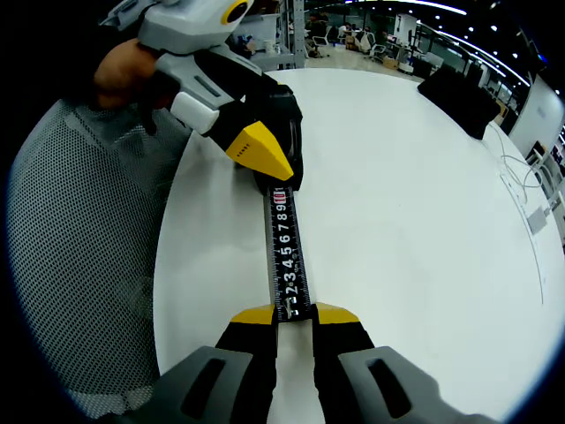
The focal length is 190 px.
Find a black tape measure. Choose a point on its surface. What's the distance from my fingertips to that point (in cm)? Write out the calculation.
Where the fingertips would meet: pixel (294, 303), depth ≈ 12.5 cm
Black tape measure: pixel (289, 283), depth ≈ 12.1 cm
Ahead = object depth - fingertip depth = 12.1 - 12.5 = -0.4 cm
Right of the fingertips ≈ -0.4 cm
Down from the fingertips ≈ -1.7 cm
Straight-line distance = sqrt(ahead^2 + right^2 + down^2) = sqrt((-0.4)^2 + (-0.4)^2 + (-1.7)^2) = 1.8 cm
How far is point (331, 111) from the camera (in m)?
0.26
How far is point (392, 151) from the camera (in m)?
0.20
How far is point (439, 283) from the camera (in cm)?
12.1
